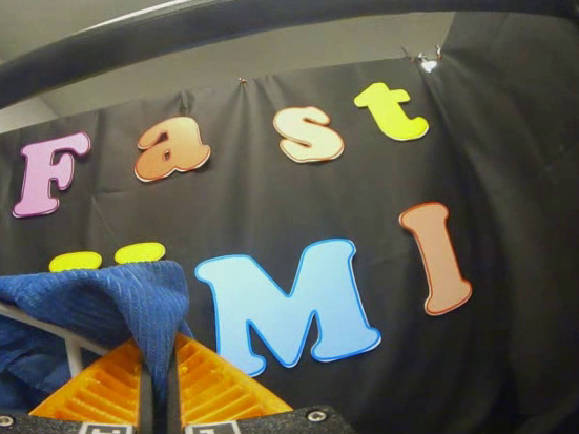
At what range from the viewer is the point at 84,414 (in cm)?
6.9

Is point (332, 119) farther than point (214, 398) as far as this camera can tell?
Yes

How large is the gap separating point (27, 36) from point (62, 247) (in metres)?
2.19

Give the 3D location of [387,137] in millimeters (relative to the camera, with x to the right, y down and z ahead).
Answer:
(294, -239, 924)

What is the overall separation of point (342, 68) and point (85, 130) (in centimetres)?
92.1

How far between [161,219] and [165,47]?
751mm

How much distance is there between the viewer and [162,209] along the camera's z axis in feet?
2.60

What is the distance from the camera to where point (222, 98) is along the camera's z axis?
3.296ft

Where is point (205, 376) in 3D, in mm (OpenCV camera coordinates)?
(-23, 64, 104)

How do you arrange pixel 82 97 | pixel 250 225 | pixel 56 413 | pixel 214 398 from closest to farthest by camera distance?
1. pixel 56 413
2. pixel 214 398
3. pixel 250 225
4. pixel 82 97

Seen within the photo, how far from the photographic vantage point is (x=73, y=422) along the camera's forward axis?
0.189 feet

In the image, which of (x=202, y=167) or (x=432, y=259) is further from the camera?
(x=202, y=167)

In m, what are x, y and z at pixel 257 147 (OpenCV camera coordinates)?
(-0.081, -0.211, 0.899)

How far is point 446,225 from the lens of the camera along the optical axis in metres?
0.77

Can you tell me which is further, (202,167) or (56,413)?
(202,167)

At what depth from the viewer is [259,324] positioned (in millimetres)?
655

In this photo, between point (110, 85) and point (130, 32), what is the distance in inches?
111.20

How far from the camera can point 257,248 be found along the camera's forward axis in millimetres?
749

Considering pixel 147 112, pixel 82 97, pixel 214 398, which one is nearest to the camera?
pixel 214 398

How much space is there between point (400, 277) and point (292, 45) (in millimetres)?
2309

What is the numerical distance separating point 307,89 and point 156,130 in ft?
1.67

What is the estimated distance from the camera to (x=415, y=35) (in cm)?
244.4

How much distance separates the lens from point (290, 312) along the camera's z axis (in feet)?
2.20
